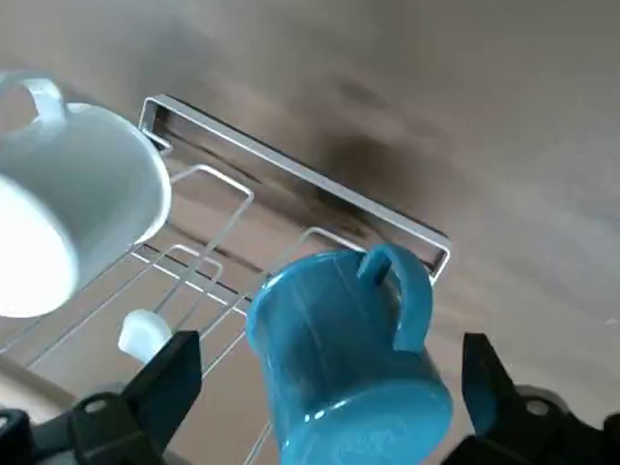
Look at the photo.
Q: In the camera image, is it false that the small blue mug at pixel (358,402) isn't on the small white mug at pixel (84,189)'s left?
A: no
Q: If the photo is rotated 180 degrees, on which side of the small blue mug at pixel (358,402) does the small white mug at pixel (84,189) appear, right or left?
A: right
